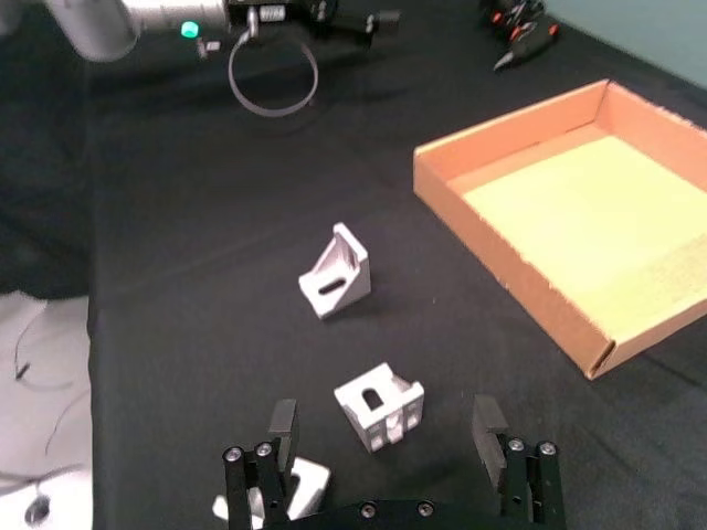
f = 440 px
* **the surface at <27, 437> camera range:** 1029 mm
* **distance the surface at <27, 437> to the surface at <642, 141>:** 1325 mm
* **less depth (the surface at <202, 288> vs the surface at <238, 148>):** the surface at <202, 288>
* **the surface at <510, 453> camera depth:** 133 mm
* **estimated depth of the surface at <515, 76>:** 483 mm
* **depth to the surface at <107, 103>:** 515 mm
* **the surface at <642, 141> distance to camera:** 375 mm
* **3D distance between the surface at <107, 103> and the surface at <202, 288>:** 340 mm
